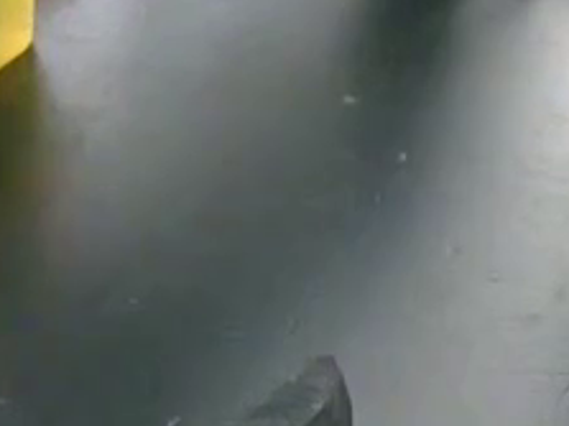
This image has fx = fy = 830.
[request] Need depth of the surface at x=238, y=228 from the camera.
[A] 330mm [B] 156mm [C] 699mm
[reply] A
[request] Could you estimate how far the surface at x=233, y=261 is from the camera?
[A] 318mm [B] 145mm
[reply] A
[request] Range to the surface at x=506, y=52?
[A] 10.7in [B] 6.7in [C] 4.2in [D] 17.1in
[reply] D
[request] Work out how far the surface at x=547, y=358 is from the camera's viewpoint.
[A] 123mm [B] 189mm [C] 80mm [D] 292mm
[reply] D
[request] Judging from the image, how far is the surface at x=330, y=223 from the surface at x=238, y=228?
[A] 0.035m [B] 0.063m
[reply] A
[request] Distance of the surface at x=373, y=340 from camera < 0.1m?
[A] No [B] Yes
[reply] A
